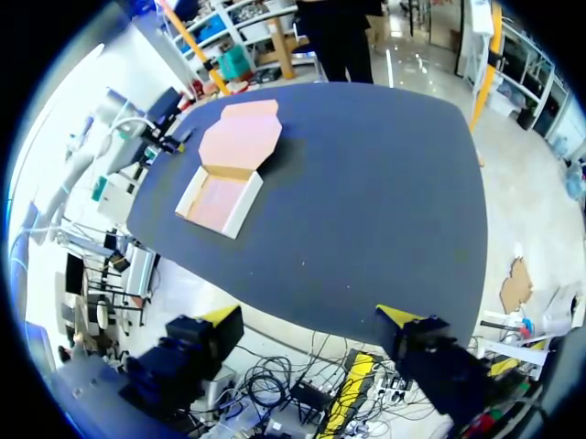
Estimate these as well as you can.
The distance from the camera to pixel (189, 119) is 68.3cm.
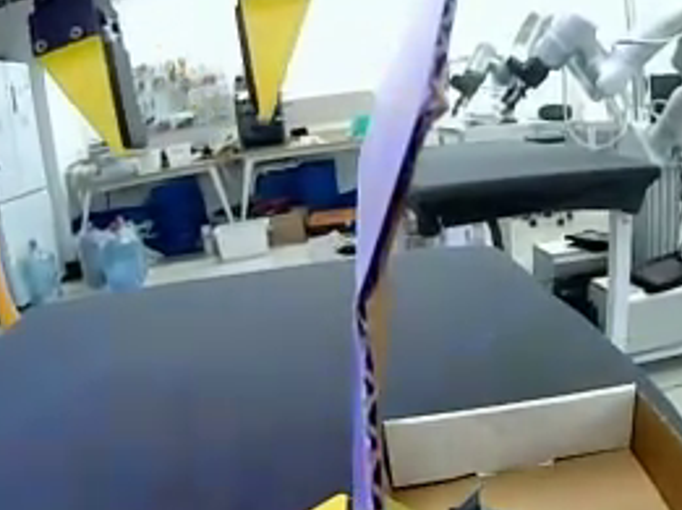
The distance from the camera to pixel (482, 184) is 131.3cm.
